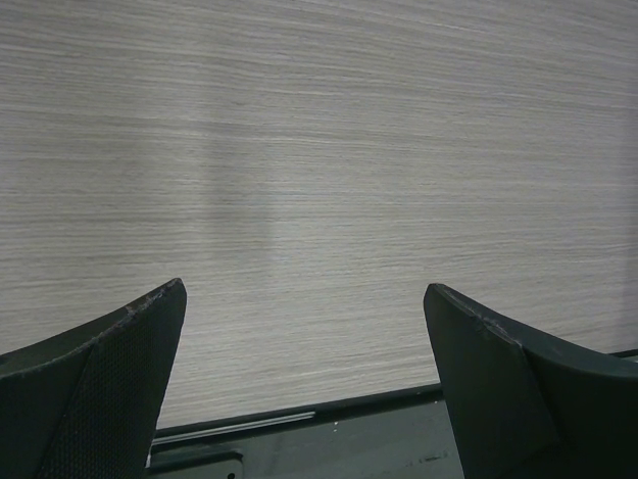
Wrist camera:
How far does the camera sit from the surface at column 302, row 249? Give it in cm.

32.7 centimeters

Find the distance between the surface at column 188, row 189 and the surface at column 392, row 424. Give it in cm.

28.1 centimeters

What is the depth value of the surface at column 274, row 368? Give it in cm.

33.1 centimeters

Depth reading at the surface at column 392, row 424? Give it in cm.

37.7 centimeters

